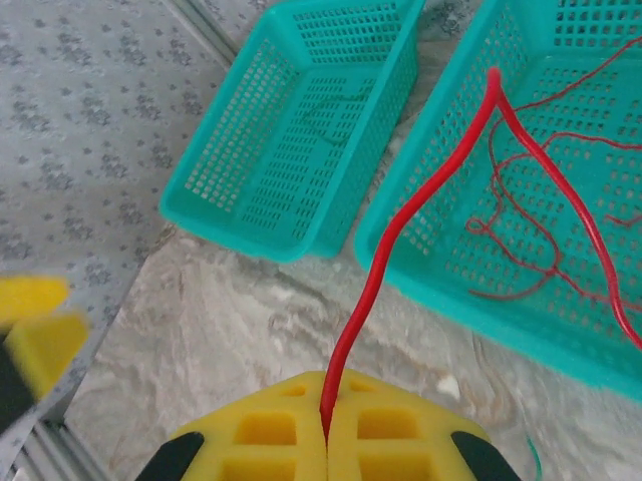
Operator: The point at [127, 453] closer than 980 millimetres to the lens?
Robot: Yes
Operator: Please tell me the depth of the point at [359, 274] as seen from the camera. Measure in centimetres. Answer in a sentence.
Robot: The camera sees the point at [359, 274] at a depth of 44.9 centimetres.
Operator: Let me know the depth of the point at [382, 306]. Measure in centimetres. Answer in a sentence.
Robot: The distance from the camera to the point at [382, 306] is 42.1 centimetres.
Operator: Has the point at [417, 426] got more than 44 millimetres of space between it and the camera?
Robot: Yes
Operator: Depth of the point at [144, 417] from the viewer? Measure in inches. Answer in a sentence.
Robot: The point at [144, 417] has a depth from the camera of 20.7 inches.
